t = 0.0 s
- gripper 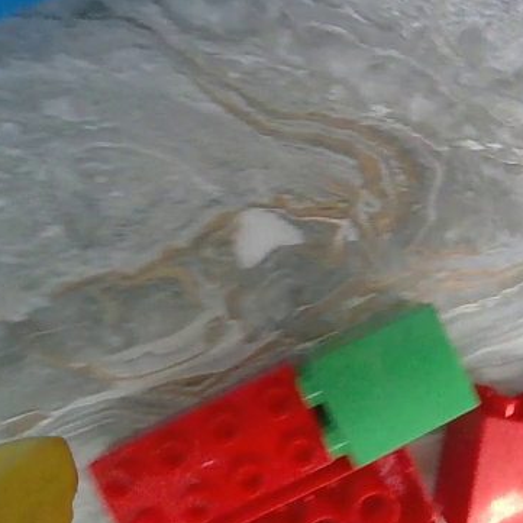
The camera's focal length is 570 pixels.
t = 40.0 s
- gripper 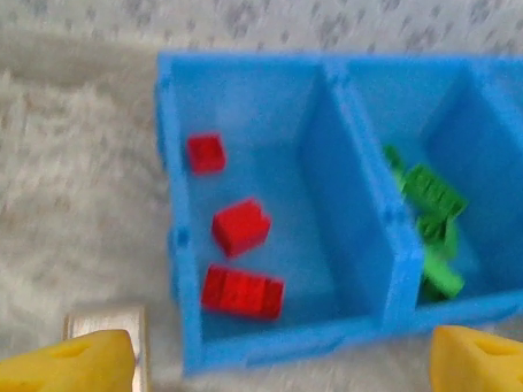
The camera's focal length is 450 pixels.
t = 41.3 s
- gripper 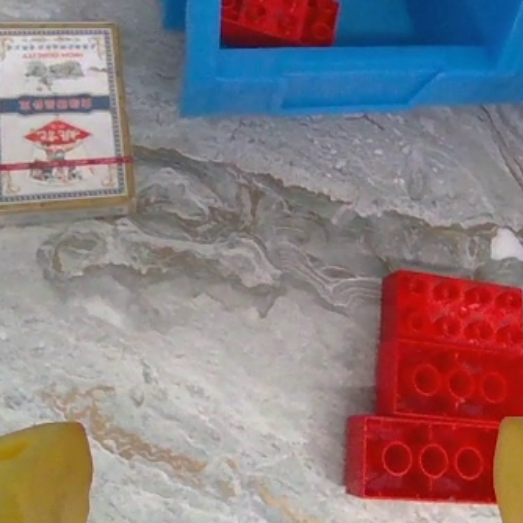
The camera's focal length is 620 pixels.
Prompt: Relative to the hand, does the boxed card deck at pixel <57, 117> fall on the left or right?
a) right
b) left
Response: b

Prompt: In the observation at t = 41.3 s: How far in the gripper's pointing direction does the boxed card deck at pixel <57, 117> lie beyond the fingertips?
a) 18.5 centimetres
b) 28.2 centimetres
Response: a

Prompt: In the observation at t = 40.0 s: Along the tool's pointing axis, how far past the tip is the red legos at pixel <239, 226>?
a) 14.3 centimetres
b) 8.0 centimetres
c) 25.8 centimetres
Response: c

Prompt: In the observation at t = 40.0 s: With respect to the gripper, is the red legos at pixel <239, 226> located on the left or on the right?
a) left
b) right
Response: a

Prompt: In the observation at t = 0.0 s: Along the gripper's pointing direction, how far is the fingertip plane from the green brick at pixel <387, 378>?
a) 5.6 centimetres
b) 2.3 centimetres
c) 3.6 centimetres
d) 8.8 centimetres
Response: a

